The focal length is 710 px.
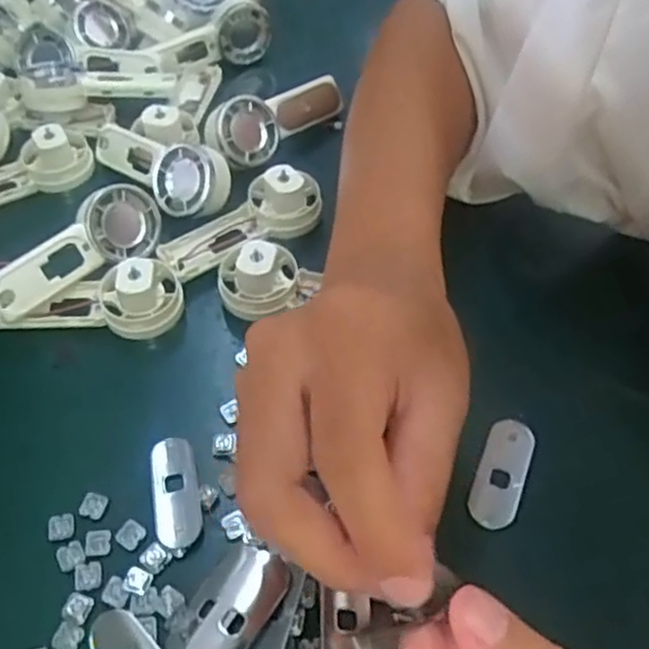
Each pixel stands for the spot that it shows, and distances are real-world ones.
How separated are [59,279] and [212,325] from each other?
0.077 m

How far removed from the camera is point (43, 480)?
0.302 meters

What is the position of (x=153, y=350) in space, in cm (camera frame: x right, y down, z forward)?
(-8.3, 1.2, 34.0)

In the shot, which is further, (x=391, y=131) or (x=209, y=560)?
(x=391, y=131)

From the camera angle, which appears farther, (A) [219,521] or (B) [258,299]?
(B) [258,299]

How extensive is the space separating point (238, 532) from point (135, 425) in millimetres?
70

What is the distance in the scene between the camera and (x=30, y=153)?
0.390 meters

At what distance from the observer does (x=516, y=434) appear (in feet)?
1.032

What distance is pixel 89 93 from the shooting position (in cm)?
40.9

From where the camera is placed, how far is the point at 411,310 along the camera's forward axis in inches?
8.50

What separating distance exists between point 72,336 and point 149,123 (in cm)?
13.4

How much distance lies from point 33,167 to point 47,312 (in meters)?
0.105

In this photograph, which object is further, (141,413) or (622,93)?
(141,413)

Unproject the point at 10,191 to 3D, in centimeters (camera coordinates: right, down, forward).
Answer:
(-17.8, -7.5, 38.9)

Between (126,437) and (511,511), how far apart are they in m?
0.166

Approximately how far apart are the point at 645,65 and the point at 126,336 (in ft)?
0.803

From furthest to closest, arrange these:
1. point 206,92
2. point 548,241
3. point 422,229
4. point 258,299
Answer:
point 206,92
point 548,241
point 258,299
point 422,229

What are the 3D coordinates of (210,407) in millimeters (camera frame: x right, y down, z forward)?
(-52, 38, 322)

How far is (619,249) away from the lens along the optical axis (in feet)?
1.264

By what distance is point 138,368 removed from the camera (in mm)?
335

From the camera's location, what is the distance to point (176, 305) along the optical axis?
0.340 m

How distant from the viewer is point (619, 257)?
15.15 inches

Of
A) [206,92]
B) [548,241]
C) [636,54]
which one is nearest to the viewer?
[636,54]
